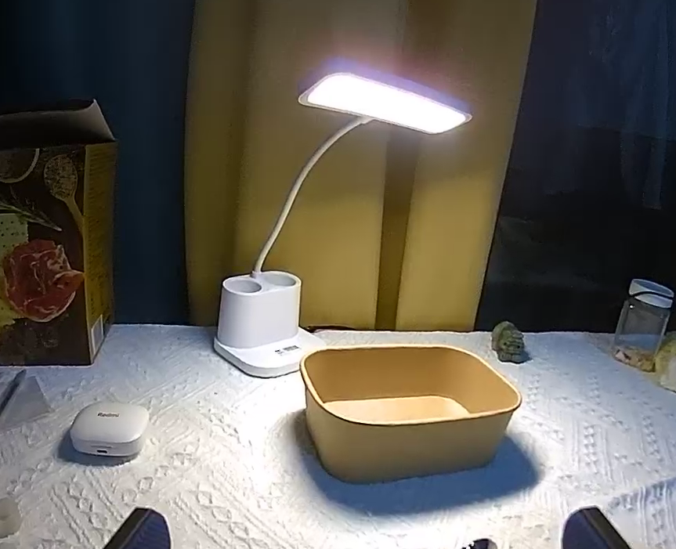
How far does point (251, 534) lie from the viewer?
25.6cm

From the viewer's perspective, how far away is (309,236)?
0.543 metres

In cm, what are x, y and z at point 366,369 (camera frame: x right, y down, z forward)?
(2.5, 8.2, 41.3)

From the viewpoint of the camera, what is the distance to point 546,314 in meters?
0.693

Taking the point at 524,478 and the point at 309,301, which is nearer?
the point at 524,478

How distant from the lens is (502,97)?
19.46 inches

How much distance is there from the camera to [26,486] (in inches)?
10.06

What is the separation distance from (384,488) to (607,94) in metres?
0.641

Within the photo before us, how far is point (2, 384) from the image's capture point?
1.179ft

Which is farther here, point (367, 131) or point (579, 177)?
point (579, 177)

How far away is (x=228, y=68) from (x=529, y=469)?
0.490m

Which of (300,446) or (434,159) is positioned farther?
(434,159)

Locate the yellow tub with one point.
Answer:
(410,413)

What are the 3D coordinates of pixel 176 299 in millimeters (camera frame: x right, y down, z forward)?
(-201, 26, 577)

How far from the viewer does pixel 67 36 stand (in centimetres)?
43.7

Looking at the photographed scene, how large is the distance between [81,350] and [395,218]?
382 millimetres

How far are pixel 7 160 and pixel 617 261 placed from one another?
2.667ft

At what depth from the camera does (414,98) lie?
1.101 feet
